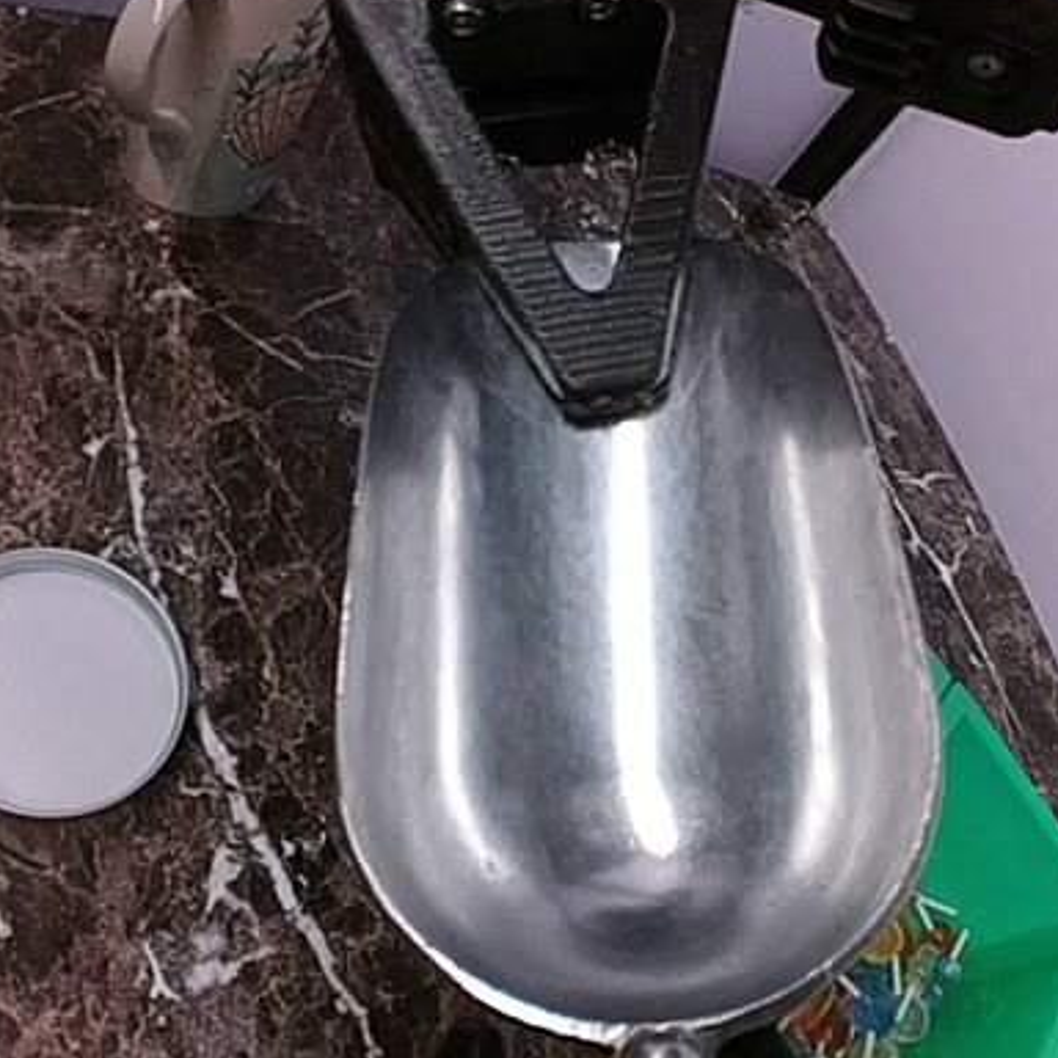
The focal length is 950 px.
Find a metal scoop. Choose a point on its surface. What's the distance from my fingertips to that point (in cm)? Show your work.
Where the fingertips would meet: pixel (611, 1056), depth ≈ 9.4 cm
Metal scoop: pixel (643, 720), depth ≈ 12.1 cm
Forward = object depth − fingertip depth = 12.1 − 9.4 = 2.7 cm
Right of the fingertips ≈ 0.4 cm
Down from the fingertips ≈ -3.3 cm
Distance = √(forward² + right² + down²) = √(2.7² + 0.4² + (-3.3)²) = 4.3 cm
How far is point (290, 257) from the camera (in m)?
0.389
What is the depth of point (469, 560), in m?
0.124
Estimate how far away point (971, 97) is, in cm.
16.4
